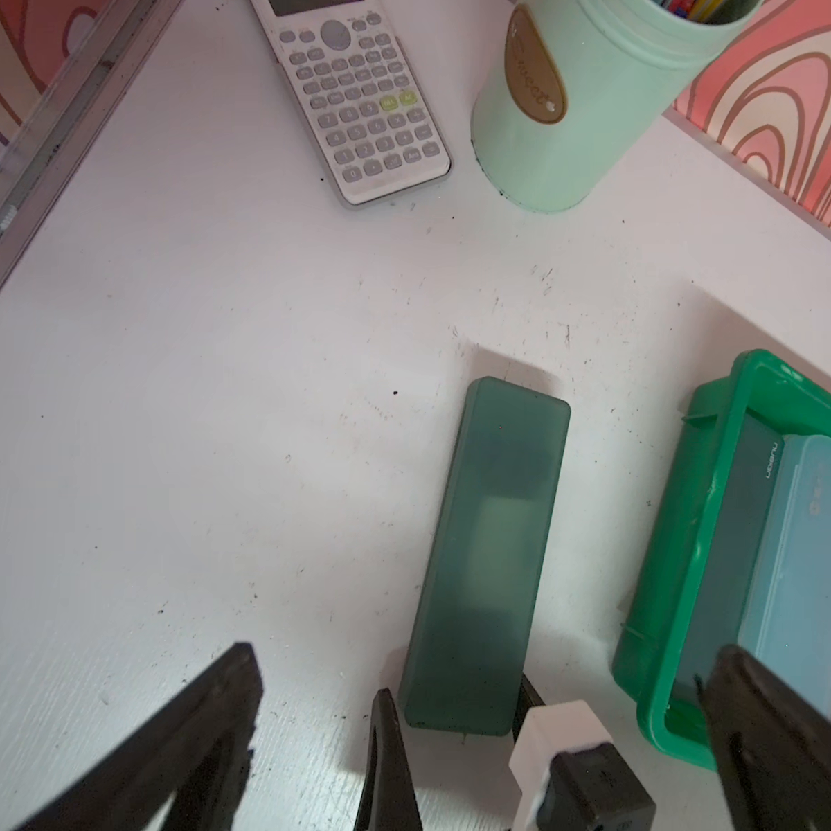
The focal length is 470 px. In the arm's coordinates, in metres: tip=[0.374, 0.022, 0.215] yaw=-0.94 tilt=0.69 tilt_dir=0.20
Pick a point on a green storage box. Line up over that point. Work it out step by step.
Green storage box: pixel (767, 390)
Where the gripper would land: (376, 544)
Error right in the picture ~ 0.274 m
Error up in the picture ~ 0.095 m
Picture right, in the arm's axes = (cos(yaw), sin(yaw)) = (cos(-0.94), sin(-0.94)) = (0.590, -0.808)
Picture up, in the arm's axes = (-sin(yaw), cos(yaw)) = (0.808, 0.590)
Move = error right * picture right + error up * picture up = 0.274 * (0.590, -0.808) + 0.095 * (0.808, 0.590) = (0.238, -0.165) m
Target = tip + move = (0.374, 0.022) + (0.238, -0.165) = (0.612, -0.143) m
Distance to move = sqrt(0.238**2 + (-0.165)**2) = 0.290 m
Lined up to begin with (within 0.02 m)? 0.290 >= 0.02, so no
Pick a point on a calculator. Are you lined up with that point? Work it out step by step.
Calculator: pixel (334, 41)
Where the gripper would land: (376, 544)
Error right in the picture ~ -0.036 m
Error up in the picture ~ 0.298 m
Picture right, in the arm's axes = (cos(yaw), sin(yaw)) = (cos(-0.94), sin(-0.94)) = (0.590, -0.808)
Picture up, in the arm's axes = (-sin(yaw), cos(yaw)) = (0.808, 0.590)
Move = error right * picture right + error up * picture up = -0.036 * (0.590, -0.808) + 0.298 * (0.808, 0.590) = (0.220, 0.205) m
Target = tip + move = (0.374, 0.022) + (0.220, 0.205) = (0.594, 0.227) m
Distance to move = sqrt(0.220**2 + 0.205**2) = 0.301 m
Lined up (within 0.02 m)? 0.301 >= 0.02, so no
